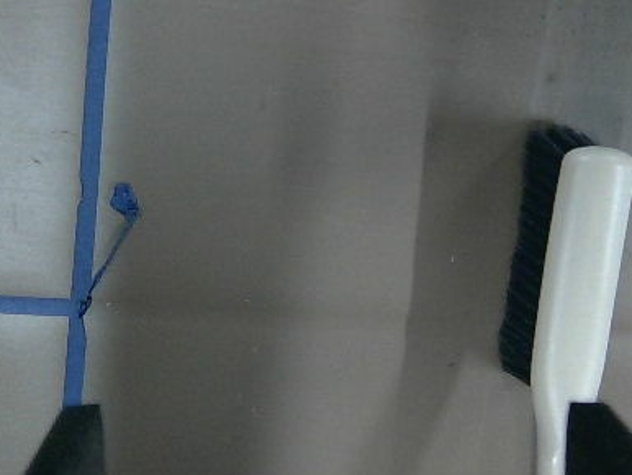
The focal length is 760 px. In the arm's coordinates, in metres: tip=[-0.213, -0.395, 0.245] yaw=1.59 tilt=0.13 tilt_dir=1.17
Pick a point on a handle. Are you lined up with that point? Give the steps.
Handle: pixel (595, 185)
Where the gripper would land: (247, 181)
Gap right in the picture ≈ 0.167 m
Gap up in the picture ≈ 0.003 m
Picture right, in the arm's axes = (cos(yaw), sin(yaw)) = (cos(1.59), sin(1.59)) = (-0.019, 1.000)
Picture up, in the arm's axes = (-sin(yaw), cos(yaw)) = (-1.000, -0.019)
Move = gap right * picture right + gap up * picture up = 0.167 * (-0.019, 1.000) + 0.003 * (-1.000, -0.019) = (-0.006, 0.167) m
New position = tip + move = (-0.213, -0.395) + (-0.006, 0.167) = (-0.219, -0.228) m
Distance to move = sqrt((-0.006)^2 + 0.167^2) = 0.167 m
Lined up (within 0.02 m)? 0.167 >= 0.02, so no
